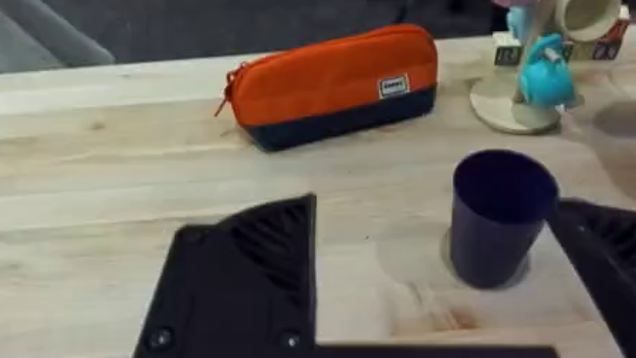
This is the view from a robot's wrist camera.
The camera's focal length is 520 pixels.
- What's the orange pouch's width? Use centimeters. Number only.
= 10.3
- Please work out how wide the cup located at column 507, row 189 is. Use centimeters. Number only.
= 7.1
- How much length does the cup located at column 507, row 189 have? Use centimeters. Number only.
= 11.5
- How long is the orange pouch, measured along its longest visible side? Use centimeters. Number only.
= 22.9
